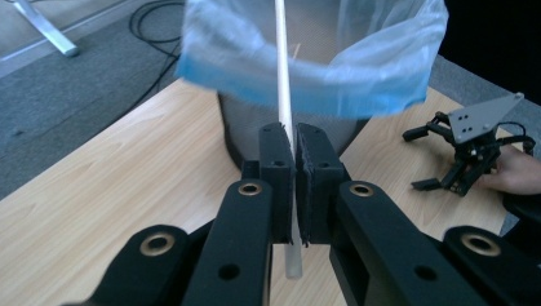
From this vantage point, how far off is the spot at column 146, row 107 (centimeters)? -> 49.6 cm
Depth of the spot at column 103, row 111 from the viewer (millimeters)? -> 1198 mm
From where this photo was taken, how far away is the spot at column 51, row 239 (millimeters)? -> 380 mm
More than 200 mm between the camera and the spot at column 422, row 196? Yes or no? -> Yes
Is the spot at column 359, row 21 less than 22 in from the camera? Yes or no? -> Yes
